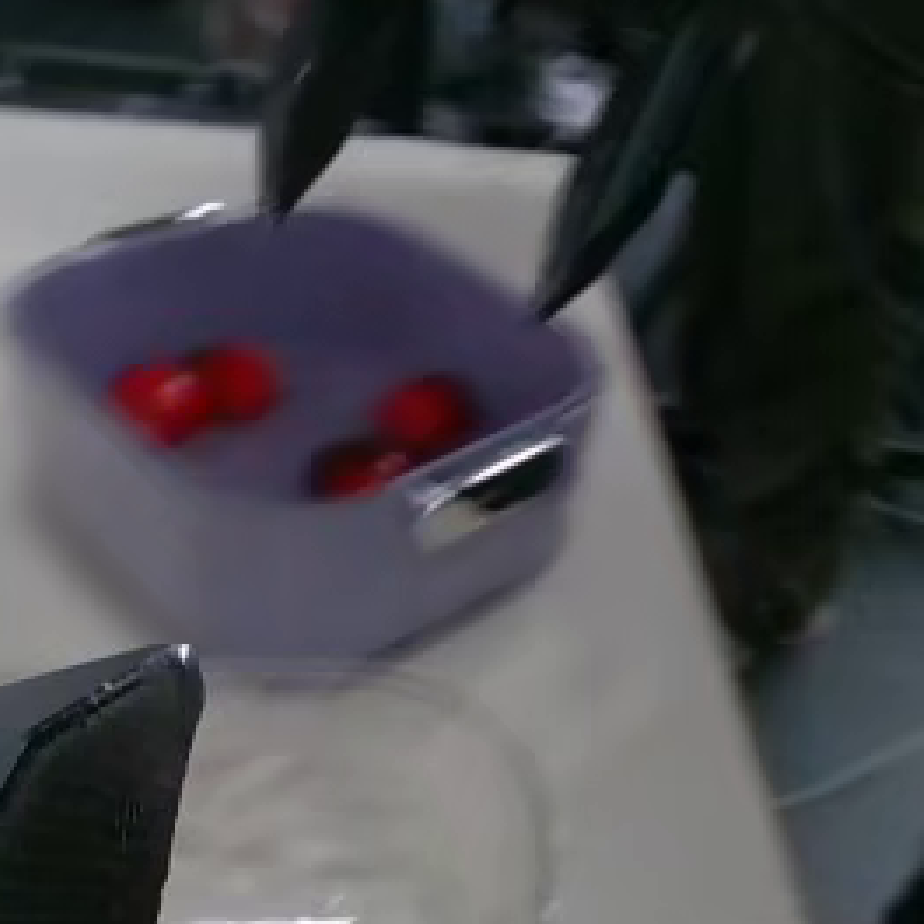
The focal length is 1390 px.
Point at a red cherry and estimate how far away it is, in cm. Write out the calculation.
Position in the image: (166, 397)
Opposite edges: (133, 368), (198, 432)
Apparent size = sqrt((198 - 133)^2 + (432 - 368)^2) = 91 px
Real size: about 2.9 cm
Distance = focal length * real size / apparent size = 1390 * 2.9 / 91 = 44.3 cm
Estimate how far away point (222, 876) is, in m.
0.342
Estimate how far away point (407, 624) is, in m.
0.407
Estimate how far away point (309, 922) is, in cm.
33.6
